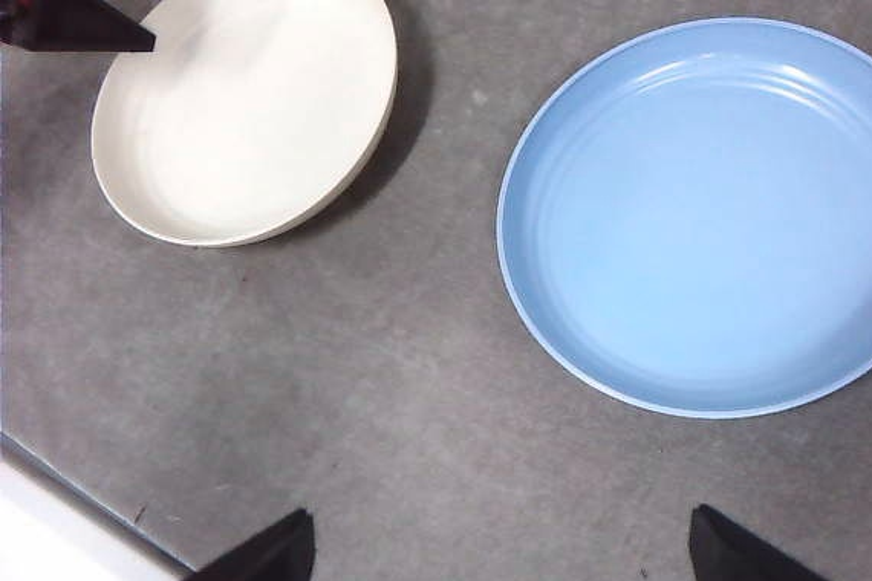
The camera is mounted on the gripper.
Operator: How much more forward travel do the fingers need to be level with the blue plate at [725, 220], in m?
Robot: About 0.237 m
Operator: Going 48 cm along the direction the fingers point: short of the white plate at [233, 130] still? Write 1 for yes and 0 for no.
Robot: 0
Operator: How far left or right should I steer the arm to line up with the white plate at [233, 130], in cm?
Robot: 16.8 cm left
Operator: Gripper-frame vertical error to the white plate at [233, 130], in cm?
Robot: 5.2 cm up
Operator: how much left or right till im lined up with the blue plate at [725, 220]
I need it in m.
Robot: 0.109 m right
